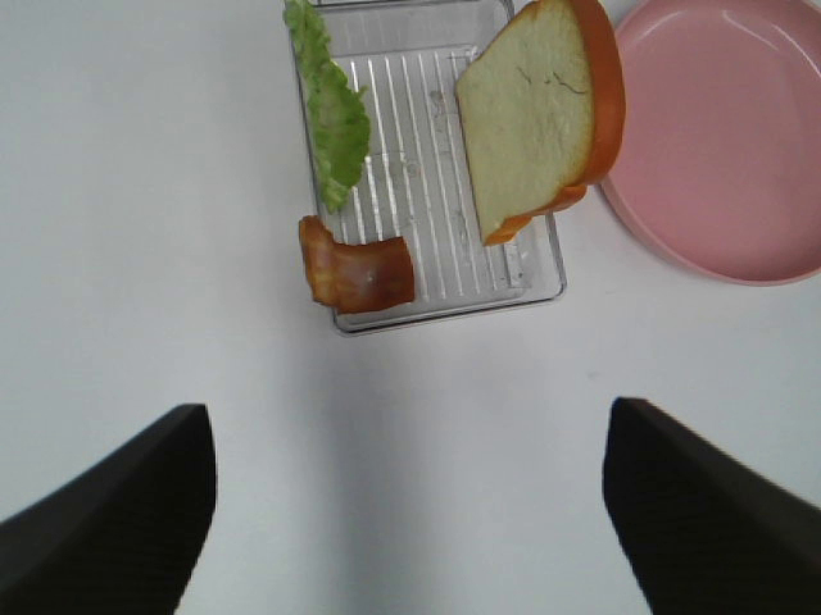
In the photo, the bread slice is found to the right of the gripper.
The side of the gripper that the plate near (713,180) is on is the right.
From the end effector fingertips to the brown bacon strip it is 26 centimeters.
